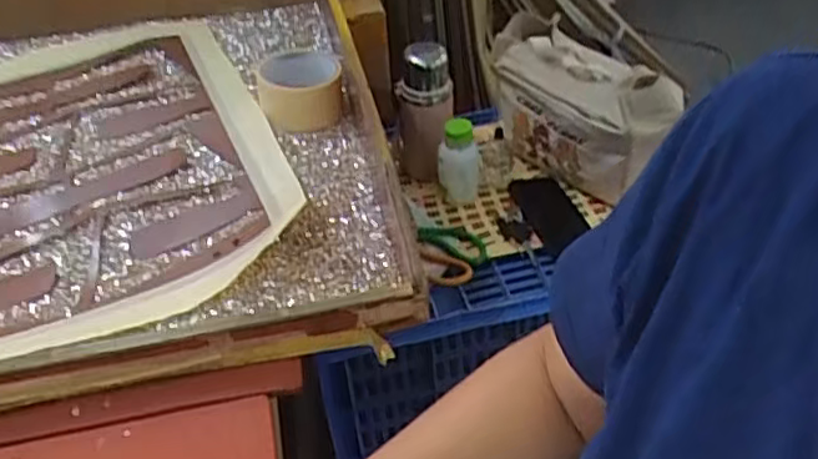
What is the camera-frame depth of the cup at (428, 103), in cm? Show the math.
Edges: (420, 41), (430, 181)
Physical size parallel to the image plane: about 20.3 cm
Size in the image = sqrt((430 - 420)^2 + (181 - 41)^2) = 140 px
Focal length: about 750 px
Depth = focal length * physical size / size in the image = 750 * 20.3 / 140 = 108.8 cm
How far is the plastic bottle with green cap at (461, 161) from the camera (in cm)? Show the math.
Edges: (458, 117), (458, 205)
Physical size parallel to the image plane: about 12.6 cm
Size in the image = 205 - 117 = 88 px
Depth = focal length * physical size / size in the image = 750 * 12.6 / 88 = 107.4 cm
